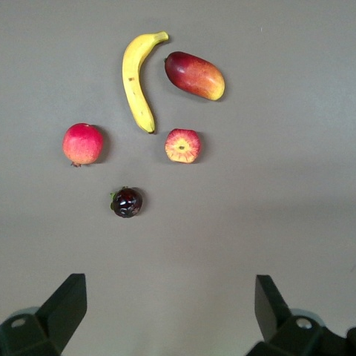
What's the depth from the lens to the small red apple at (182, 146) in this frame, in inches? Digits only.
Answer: 20.7
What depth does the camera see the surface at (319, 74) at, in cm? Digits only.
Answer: 54.6
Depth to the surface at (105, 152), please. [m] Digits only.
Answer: 0.608
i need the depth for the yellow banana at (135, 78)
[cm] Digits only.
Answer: 54.7
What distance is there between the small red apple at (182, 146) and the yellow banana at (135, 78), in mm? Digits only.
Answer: 159
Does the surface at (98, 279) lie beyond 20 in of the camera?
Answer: Yes.
